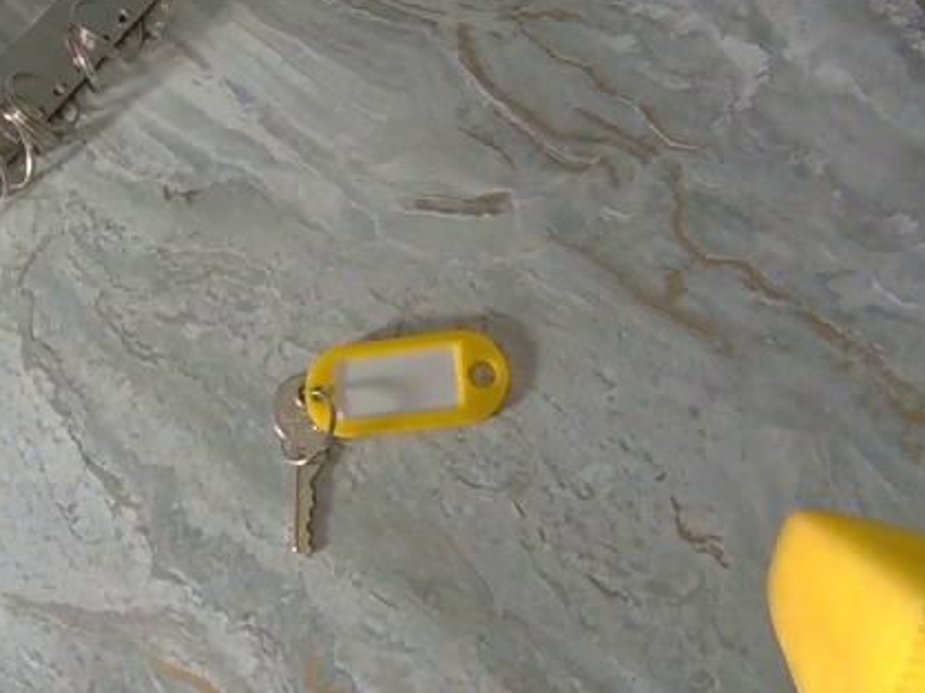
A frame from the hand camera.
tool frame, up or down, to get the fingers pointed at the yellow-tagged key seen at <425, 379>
down
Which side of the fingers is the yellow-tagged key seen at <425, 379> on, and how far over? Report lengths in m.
0.020 m right
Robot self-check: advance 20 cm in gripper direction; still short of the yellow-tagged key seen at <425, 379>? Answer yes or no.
no
